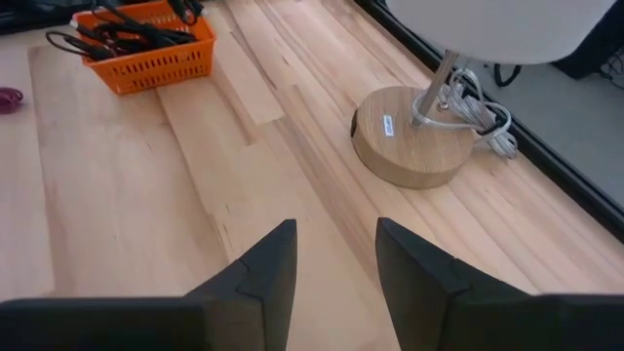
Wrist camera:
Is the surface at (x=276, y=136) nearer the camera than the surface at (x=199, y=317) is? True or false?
false
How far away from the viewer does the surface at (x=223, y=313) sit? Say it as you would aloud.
four centimetres
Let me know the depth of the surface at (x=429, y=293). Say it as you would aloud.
seven centimetres
